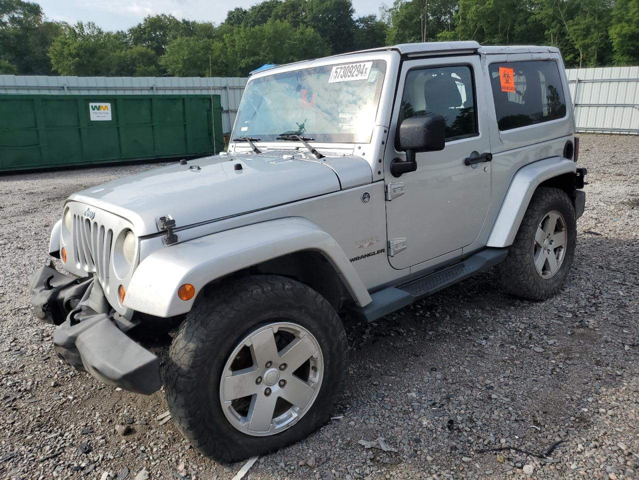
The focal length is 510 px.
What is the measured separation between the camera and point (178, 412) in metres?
2.33

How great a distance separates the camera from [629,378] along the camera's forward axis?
3.27 m

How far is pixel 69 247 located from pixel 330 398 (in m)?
1.82

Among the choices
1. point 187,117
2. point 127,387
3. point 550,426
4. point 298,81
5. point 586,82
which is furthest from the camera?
point 586,82

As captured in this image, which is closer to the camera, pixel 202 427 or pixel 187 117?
pixel 202 427

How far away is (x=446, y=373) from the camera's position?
11.2ft

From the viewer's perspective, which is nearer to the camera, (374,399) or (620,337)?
(374,399)

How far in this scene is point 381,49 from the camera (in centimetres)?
332

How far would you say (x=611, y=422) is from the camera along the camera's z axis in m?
2.83

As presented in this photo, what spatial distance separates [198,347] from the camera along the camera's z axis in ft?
7.52

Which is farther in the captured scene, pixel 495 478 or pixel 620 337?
pixel 620 337

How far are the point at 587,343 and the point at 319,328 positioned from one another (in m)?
2.27

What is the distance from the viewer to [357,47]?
76938 mm

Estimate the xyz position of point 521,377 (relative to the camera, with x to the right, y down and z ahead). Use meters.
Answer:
(1.31, 0.89, 3.34)

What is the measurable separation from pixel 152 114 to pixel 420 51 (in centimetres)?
1299

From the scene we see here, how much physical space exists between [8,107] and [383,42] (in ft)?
229

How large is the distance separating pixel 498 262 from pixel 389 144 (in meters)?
1.50

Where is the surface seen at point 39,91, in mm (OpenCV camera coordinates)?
(-8640, -4578, 15844)

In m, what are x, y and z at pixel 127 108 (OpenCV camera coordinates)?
(-5.41, -3.71, 14.48)

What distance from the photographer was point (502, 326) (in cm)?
408

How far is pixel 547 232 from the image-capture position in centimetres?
444

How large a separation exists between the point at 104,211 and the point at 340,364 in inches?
59.6

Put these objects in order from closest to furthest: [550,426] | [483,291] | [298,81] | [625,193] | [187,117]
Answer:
[550,426] → [298,81] → [483,291] → [625,193] → [187,117]
